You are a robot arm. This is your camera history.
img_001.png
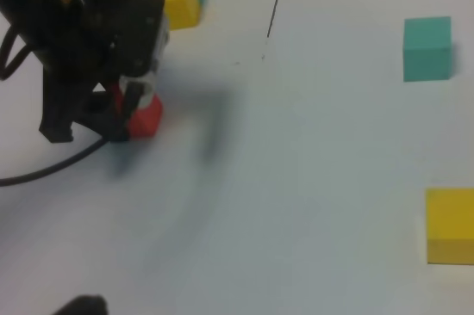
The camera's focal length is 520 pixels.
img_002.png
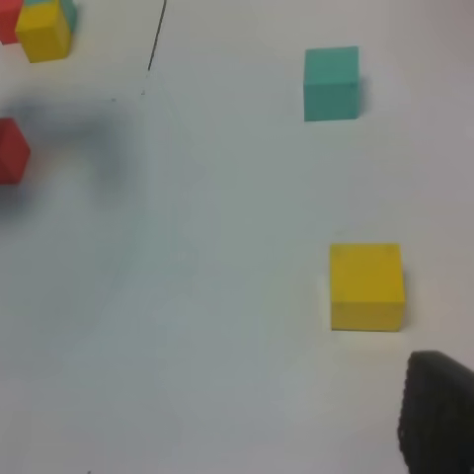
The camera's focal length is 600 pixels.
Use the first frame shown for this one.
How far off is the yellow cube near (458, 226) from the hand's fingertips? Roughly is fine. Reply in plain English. My estimate: 242 millimetres.
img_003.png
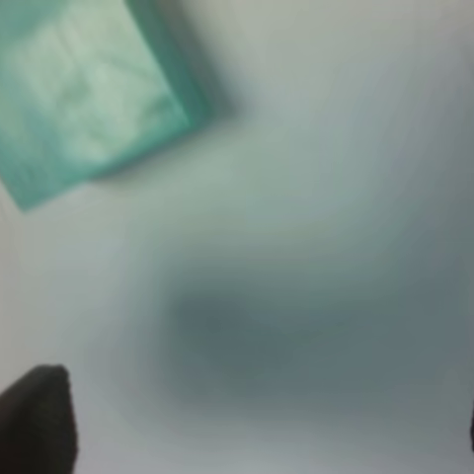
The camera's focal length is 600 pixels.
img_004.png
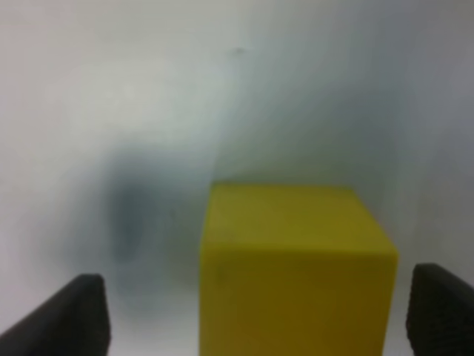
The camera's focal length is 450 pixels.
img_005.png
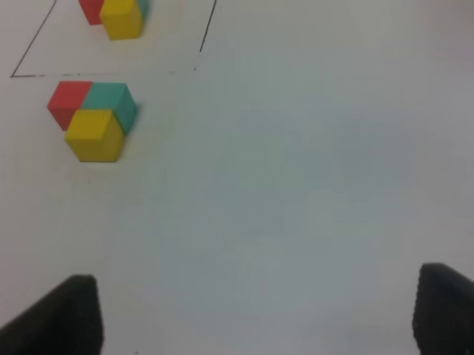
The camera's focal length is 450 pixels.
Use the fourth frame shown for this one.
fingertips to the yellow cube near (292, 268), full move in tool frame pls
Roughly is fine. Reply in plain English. The move is 8 millimetres to the right, 22 millimetres up and 22 millimetres back.
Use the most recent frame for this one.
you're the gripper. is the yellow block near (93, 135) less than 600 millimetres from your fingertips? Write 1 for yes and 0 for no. 1
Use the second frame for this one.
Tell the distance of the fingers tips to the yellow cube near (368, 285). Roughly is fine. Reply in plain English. The gap is 243 millimetres.
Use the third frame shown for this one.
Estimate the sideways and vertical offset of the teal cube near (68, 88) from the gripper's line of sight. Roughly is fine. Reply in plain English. Go 40 millimetres to the left and 53 millimetres up.
